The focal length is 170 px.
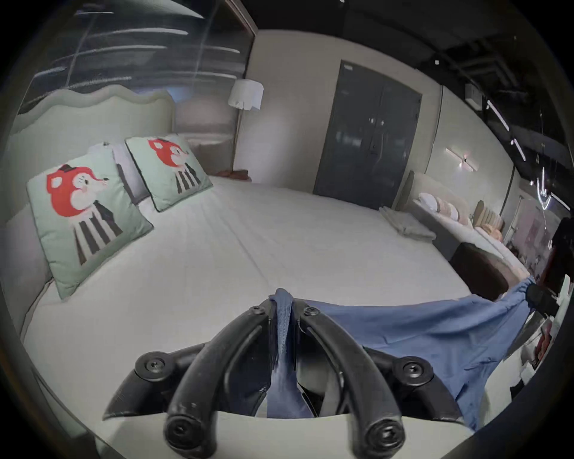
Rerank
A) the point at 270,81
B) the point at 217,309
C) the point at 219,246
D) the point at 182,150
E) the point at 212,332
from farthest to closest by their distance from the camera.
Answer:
the point at 270,81
the point at 182,150
the point at 219,246
the point at 217,309
the point at 212,332

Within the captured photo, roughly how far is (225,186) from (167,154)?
0.399 meters

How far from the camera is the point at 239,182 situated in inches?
42.05

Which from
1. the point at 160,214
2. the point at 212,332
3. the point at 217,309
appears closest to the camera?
the point at 212,332

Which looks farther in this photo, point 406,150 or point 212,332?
point 406,150

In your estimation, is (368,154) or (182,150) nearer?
(182,150)

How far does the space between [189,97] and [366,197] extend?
2.849 meters

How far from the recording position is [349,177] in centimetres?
250.9

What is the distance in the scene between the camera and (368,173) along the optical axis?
8.015ft

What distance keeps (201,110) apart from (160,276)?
5.966 ft

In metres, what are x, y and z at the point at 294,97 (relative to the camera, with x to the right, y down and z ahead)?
(0.108, -1.923, 1.994)

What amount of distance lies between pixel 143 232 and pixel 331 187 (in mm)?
2579

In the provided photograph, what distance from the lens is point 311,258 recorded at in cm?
52.8

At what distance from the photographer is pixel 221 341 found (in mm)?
61

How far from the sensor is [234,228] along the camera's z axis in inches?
23.40

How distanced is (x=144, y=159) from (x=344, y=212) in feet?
3.523

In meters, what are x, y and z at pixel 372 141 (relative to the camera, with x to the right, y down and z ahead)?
(1.318, -1.352, 2.186)

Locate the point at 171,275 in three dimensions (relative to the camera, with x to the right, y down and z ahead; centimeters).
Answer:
(-29.1, 11.7, 35.3)

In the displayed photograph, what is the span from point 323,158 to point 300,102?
935mm

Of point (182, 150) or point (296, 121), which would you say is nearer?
point (182, 150)

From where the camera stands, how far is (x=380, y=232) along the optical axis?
0.797 metres

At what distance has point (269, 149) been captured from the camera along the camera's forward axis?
2.406 m

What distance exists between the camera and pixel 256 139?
2.332m
